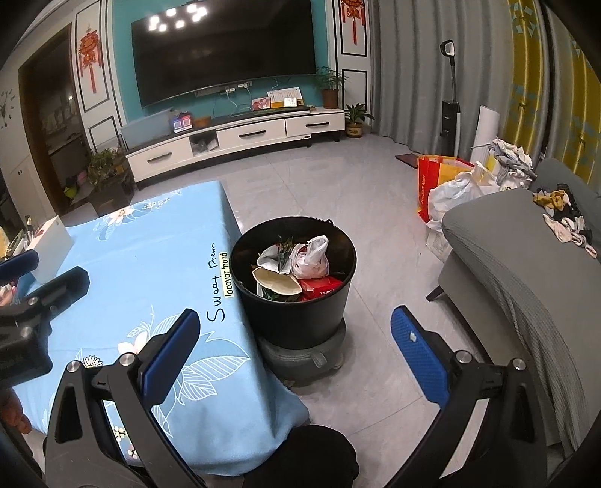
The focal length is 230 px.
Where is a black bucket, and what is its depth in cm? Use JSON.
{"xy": [299, 324], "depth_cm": 36.3}
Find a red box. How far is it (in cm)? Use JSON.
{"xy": [316, 287], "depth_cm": 38.1}
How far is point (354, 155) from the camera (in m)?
1.885
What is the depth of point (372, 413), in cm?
50.1
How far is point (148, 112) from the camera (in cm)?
155.2
